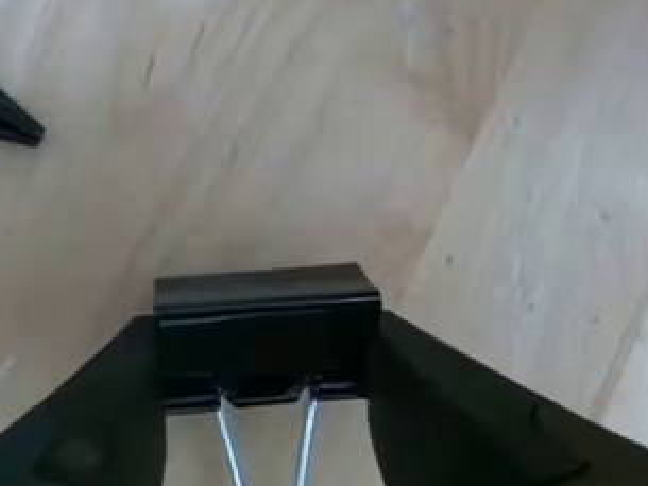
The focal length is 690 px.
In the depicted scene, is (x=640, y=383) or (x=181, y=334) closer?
(x=181, y=334)

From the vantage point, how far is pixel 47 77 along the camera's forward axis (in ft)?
0.325

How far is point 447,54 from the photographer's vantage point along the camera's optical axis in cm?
12.4

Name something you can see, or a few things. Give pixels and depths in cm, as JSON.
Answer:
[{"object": "black binder clip", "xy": [266, 334], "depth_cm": 10.0}]

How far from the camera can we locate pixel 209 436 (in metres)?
0.112

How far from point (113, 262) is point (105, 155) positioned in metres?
0.017

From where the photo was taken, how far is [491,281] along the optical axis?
0.431 feet

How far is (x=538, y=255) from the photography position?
0.441 ft

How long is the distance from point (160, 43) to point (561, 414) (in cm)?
7.5

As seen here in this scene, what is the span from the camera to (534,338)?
136mm

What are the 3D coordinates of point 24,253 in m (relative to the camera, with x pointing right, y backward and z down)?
(-0.046, -0.099, 0.002)

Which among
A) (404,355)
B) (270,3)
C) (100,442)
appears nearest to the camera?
(100,442)

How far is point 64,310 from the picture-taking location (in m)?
0.102

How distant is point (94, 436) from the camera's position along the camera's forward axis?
0.065 meters

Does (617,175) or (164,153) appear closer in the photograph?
(164,153)

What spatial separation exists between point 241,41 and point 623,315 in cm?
8.9

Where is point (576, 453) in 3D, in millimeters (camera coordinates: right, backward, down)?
(22, -68, 19)

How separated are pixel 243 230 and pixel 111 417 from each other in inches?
1.93
